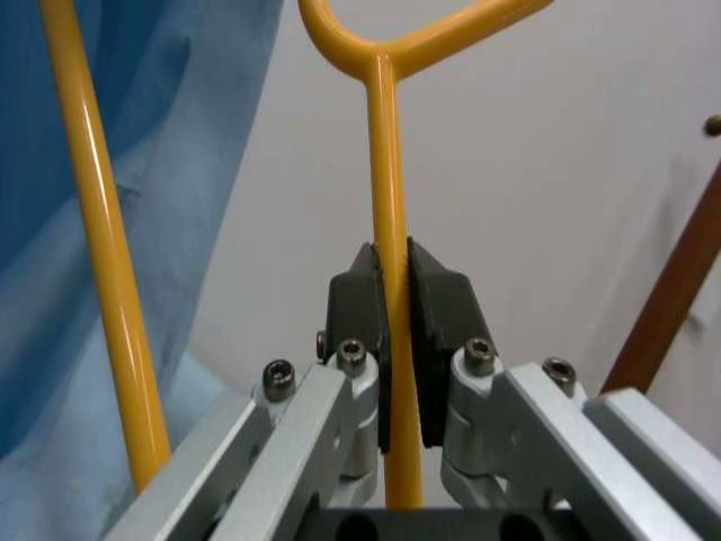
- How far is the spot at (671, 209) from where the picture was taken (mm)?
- 623 mm
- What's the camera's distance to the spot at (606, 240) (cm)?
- 63.1 cm
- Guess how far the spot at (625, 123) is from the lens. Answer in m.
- 0.602 m
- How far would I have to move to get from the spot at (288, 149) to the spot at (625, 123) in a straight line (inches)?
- 21.9 in
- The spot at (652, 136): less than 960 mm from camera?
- yes
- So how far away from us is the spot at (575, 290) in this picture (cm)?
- 62.8 cm
